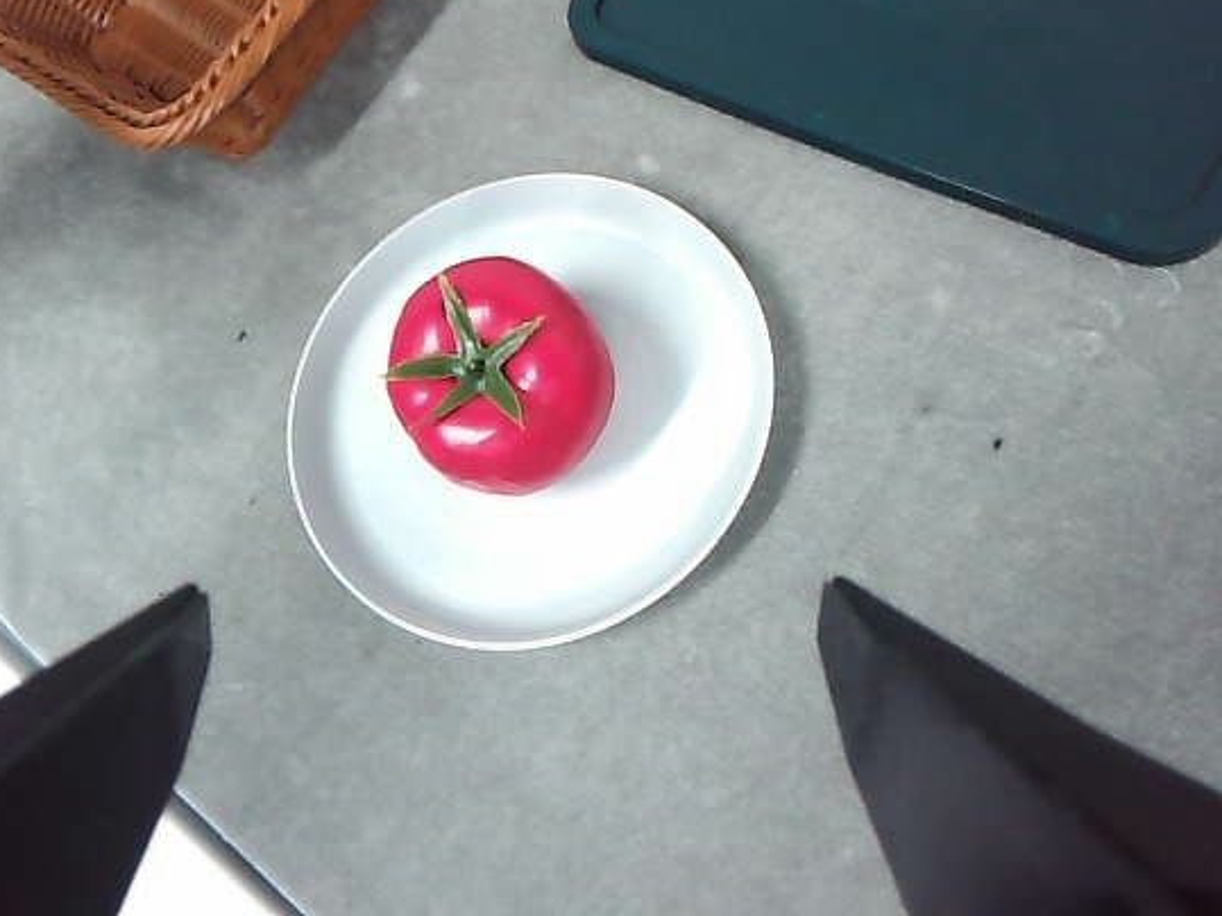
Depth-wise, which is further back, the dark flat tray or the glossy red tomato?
the dark flat tray
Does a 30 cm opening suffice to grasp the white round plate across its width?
yep
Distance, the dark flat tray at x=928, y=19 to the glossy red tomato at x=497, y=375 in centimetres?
approx. 22.7 cm
